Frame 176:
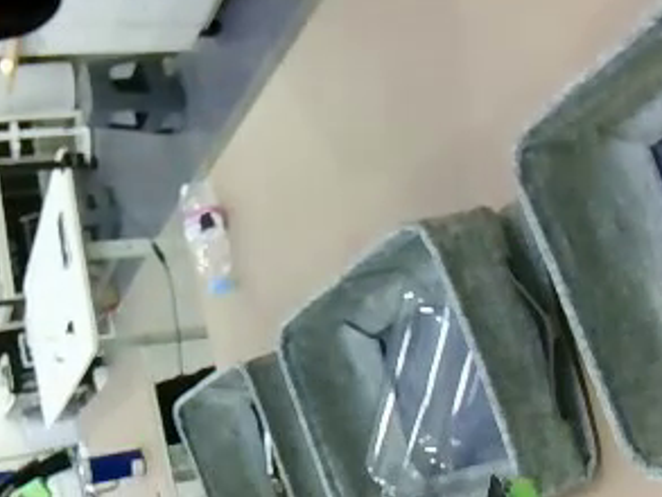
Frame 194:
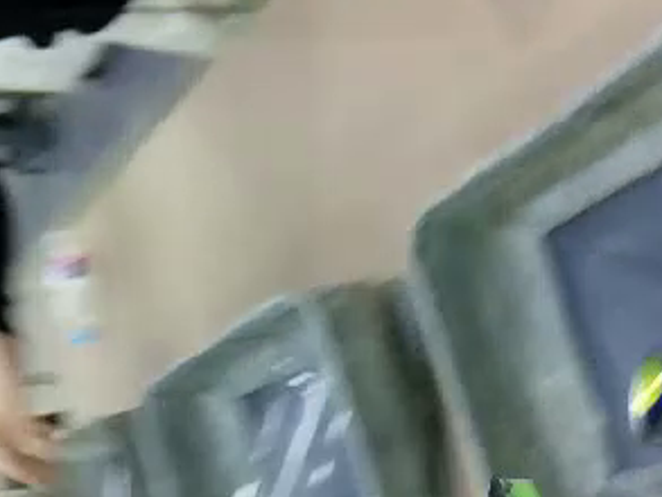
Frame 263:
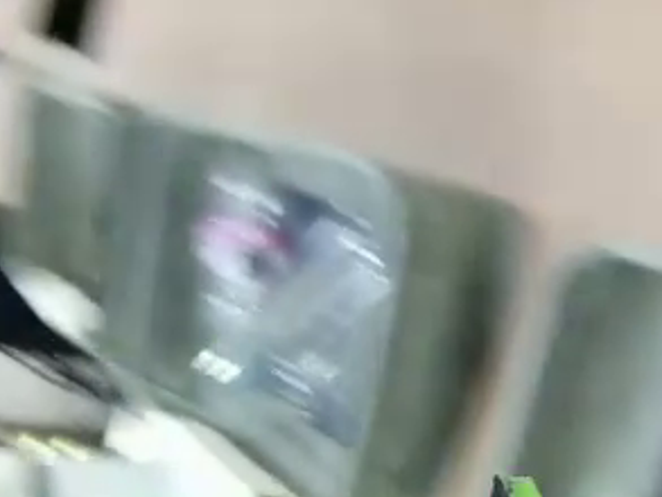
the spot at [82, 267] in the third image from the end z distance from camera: 211 cm.
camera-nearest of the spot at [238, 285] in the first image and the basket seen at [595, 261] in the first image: The basket seen at [595, 261] in the first image.
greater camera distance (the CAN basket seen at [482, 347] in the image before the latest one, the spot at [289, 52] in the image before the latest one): The spot at [289, 52] in the image before the latest one.
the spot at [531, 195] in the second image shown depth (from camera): 52 cm.
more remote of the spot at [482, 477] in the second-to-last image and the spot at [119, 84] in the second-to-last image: The spot at [119, 84] in the second-to-last image.
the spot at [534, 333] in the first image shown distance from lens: 59 cm.
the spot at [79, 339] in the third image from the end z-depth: 220 cm.
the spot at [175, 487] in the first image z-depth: 195 cm.
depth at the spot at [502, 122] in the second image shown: 57 cm.
